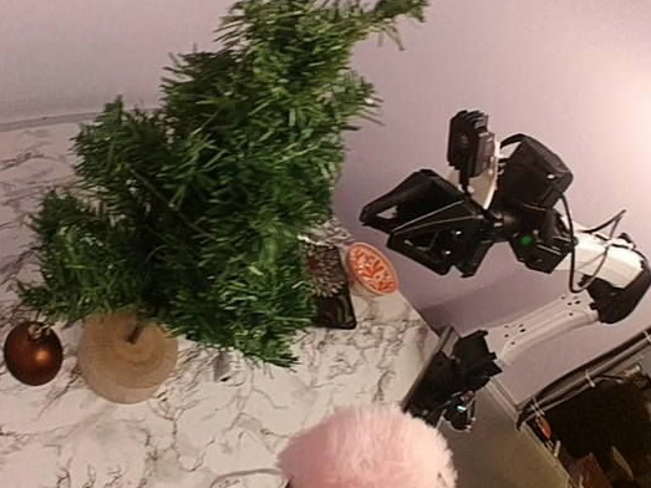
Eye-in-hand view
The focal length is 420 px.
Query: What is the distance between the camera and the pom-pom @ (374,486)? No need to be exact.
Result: Its depth is about 0.07 metres.
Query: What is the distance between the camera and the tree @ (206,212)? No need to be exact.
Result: Its depth is about 0.22 metres.
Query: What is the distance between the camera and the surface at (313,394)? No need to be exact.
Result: Its depth is about 0.57 metres.
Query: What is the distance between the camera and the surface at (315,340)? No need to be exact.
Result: Its depth is about 0.64 metres.
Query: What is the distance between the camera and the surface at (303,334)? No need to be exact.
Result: Its depth is about 0.64 metres.
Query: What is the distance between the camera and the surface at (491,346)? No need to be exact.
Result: Its depth is about 0.64 metres.
